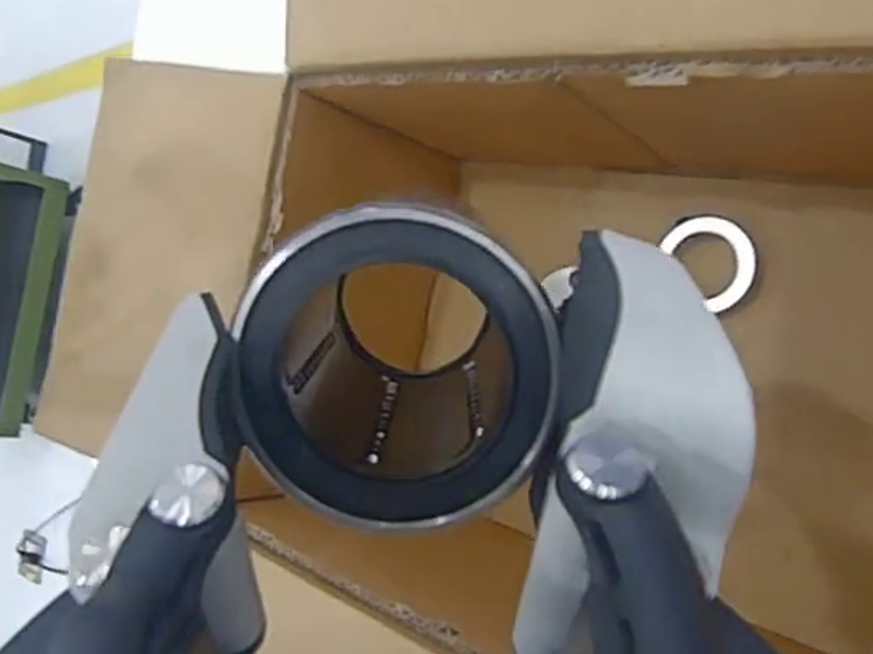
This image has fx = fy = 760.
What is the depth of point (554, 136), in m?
0.374
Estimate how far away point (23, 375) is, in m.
1.839
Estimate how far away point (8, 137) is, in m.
1.974
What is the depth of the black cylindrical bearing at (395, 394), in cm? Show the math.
Real span ≈ 4.9 cm
Edge pixels: (395, 204), (395, 528)
Apparent span = 528 − 204 = 324 px
Depth = focal length × real span / apparent span = 760 × 4.9 / 324 = 11.5 cm
